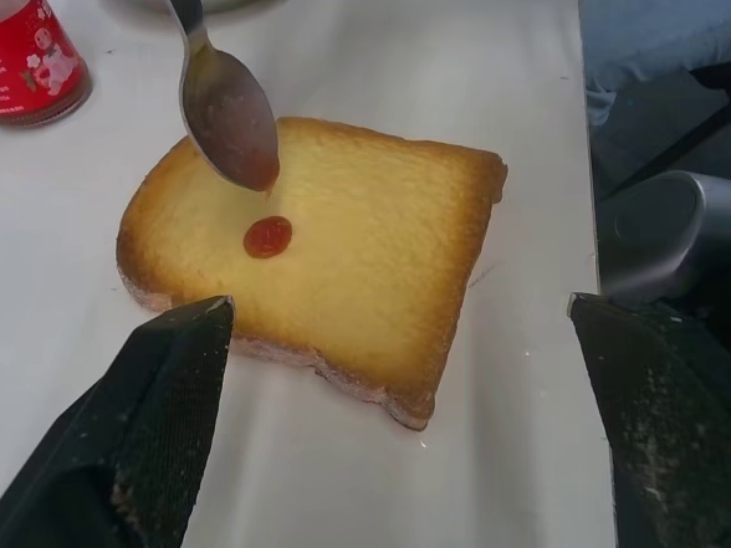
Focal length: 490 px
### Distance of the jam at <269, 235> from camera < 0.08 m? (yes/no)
no

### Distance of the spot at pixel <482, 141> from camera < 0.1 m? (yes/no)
no

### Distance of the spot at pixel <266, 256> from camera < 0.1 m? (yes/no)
no

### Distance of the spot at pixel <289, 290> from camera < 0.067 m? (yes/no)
no

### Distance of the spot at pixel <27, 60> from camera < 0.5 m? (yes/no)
yes

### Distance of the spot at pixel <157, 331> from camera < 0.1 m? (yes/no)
yes

